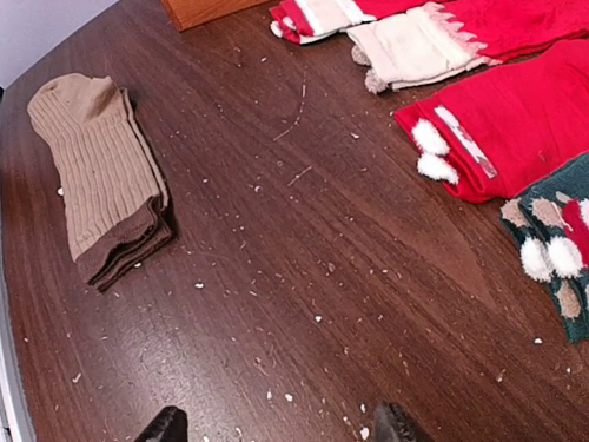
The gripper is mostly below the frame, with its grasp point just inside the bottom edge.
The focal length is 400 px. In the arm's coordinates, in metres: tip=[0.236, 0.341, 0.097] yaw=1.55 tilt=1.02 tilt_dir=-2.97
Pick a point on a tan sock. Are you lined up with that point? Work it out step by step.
Tan sock: pixel (81, 114)
Where the gripper would land if it went straight down: (337, 433)
Offset right in the picture ≈ -0.209 m
Offset up in the picture ≈ 0.262 m
Picture right, in the arm's axes = (cos(yaw), sin(yaw)) = (cos(1.55), sin(1.55)) = (0.021, 1.000)
Picture up, in the arm's axes = (-sin(yaw), cos(yaw)) = (-1.000, 0.021)
Move = offset right × picture right + offset up × picture up = -0.209 × (0.021, 1.000) + 0.262 × (-1.000, 0.021) = (-0.266, -0.203) m
New position = tip + move = (0.236, 0.341) + (-0.266, -0.203) = (-0.030, 0.138) m
Length of the move = √((-0.266)² + (-0.203)²) = 0.335 m
Lined up (within 0.02 m)? 0.335 ≥ 0.02, so no
